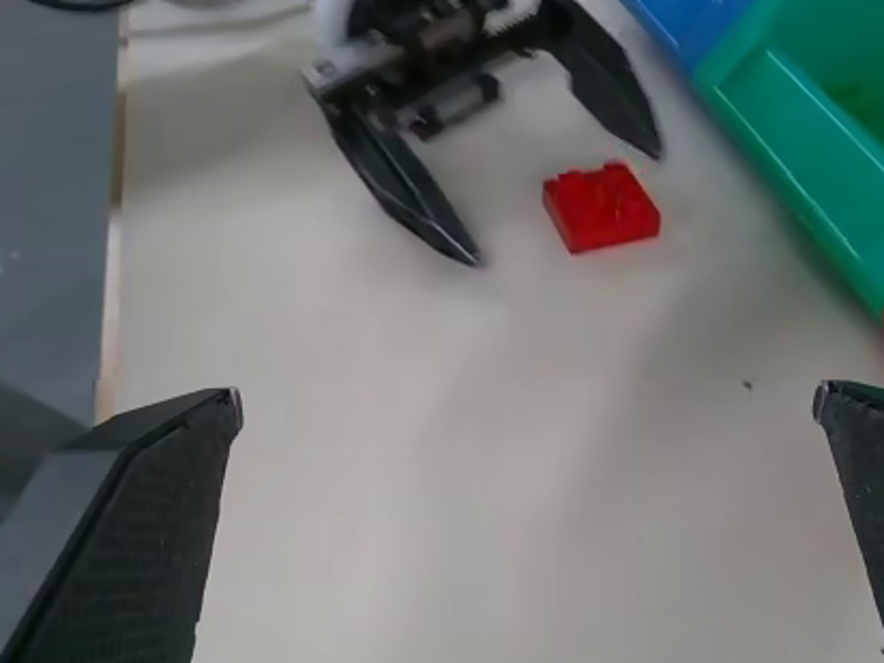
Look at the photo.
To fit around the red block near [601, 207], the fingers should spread 3.2 cm.
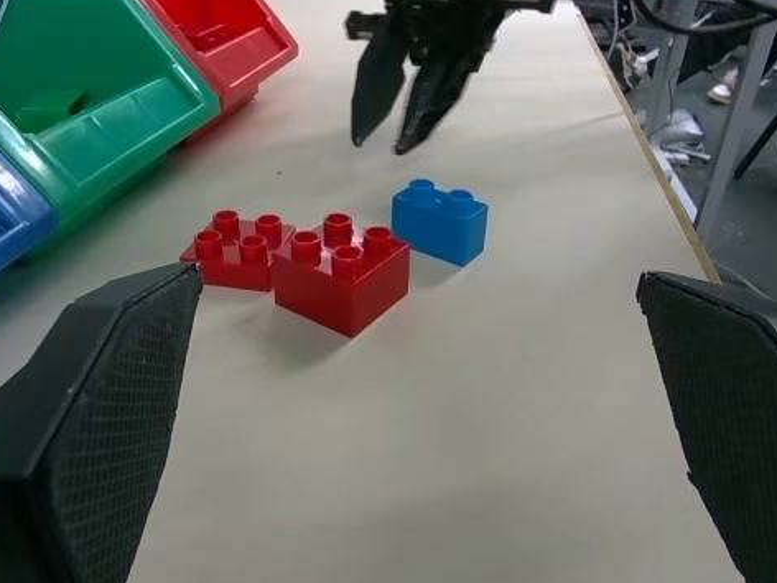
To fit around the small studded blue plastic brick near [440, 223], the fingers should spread 2.5 cm.
